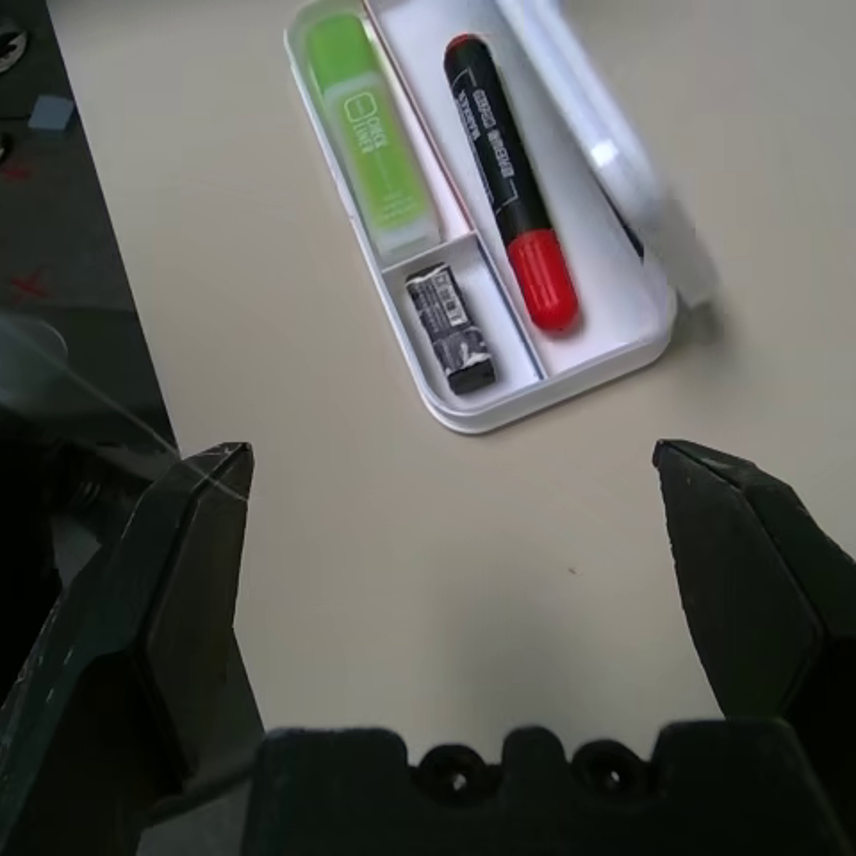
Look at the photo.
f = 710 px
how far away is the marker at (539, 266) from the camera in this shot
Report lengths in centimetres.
The depth is 22.7 cm.

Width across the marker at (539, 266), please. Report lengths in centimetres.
I'd estimate 1.7 cm.

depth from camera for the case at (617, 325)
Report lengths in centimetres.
Roughly 22.3 cm.

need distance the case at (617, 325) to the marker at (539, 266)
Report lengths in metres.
About 0.031 m.

